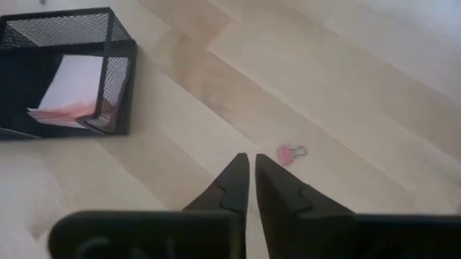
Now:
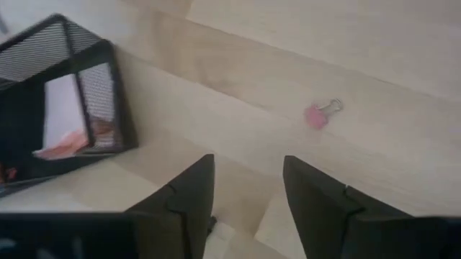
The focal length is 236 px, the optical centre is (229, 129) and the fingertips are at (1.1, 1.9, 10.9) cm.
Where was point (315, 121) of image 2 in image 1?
[283, 158]
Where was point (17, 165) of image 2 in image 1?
[4, 116]
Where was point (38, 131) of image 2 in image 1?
[39, 93]
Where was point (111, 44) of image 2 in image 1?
[136, 45]
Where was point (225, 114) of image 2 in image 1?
[213, 131]
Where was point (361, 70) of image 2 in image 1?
[327, 131]
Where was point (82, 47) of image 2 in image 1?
[116, 38]
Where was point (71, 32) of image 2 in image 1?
[114, 25]
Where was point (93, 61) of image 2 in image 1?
[118, 52]
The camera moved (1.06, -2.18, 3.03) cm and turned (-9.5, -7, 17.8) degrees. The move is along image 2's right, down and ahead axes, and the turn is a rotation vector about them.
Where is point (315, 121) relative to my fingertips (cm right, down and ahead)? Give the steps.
In image 1: (283, 158)
Lens distortion: small
Corrected for the turn = (283, 158) rotated by (9.5, 7, -17.8) degrees = (314, 97)
Parallax in y = 97 - 121 = -24 px
Pixels from centre = 97 - 129 = -32 px
Depth = (focal length * move down - pixels from centre * move ahead) / parallax = (236 * (-2.18) - (-32) * 3.03) / (-24) = (-514.48 - (-96.96)) / (-24) = -417.52 / (-24) = 17.4 cm
Right of the camera = (x - centre x) * depth / focal length = (315 - 229) * 17.4 / 236 = 6.3 cm
Down from the camera = (y - centre y) * depth / focal length = (121 - 129) * 17.4 / 236 = -0.6 cm
Offset = (right, down, depth) - fingertips = (6.3, -0.6, 17.4) - (1.1, 1.9, 10.9) = (5.2, -2.5, 6.5) cm
Between the fingers? no
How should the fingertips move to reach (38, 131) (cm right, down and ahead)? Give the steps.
In image 1: (39, 93)
Lens distortion: small
Corrected for the turn = (39, 93) rotated by (9.5, 7, -17.8) degrees = (72, 110)
Parallax in x = 72 - 38 = 34 px
Pixels from centre = 72 - 229 = -157 px
Depth = (focal length * move right - pixels from centre * move ahead) / parallax = (236 * 1.06 - (-157) * 3.03) / 34 = (250.16 - (-475.71)) / 34 = 725.87 / 34 = 21.3 cm
Right of the camera ~ -17.5 cm
Down from the camera ~ 0.2 cm
Offset = (right, down, depth) - fingertips = (-17.5, 0.2, 21.3) - (1.1, 1.9, 10.9) = (-18.6, -1.7, 10.4) cm
Between the fingers? no
